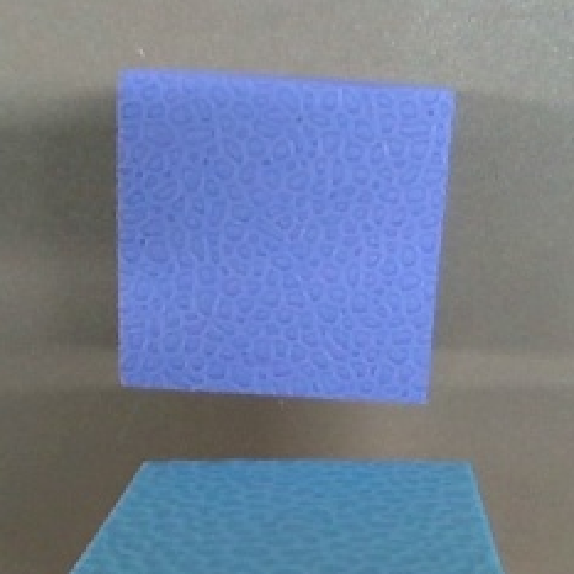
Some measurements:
Would you mind estimating how wide the purple block at (282, 237) is (m)? Use a full sentence.
Answer:
To grasp the purple block at (282, 237), the gripper must open about 0.059 meters.
